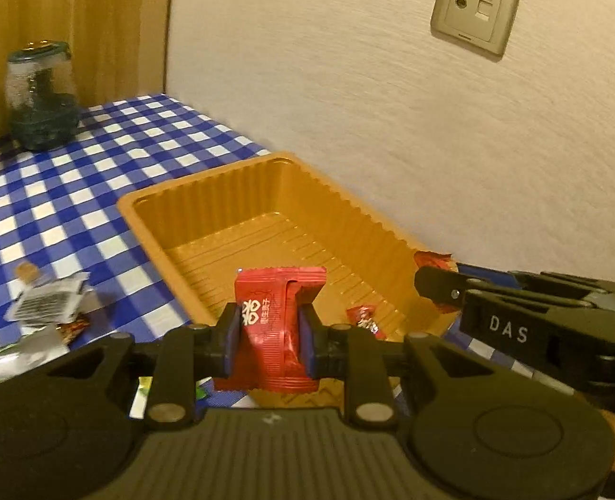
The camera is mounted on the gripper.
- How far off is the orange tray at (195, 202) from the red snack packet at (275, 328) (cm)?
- Close to 24.3 centimetres.
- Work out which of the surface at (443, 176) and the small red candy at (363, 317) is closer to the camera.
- The closer one is the small red candy at (363, 317).
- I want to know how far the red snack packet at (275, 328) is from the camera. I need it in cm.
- Maybe 14.4 centimetres.
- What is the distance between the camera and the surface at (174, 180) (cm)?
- I'd estimate 33.2 centimetres.
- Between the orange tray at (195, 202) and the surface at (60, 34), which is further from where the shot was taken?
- The farther one is the surface at (60, 34).
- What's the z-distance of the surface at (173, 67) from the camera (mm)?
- It's 628 millimetres away.
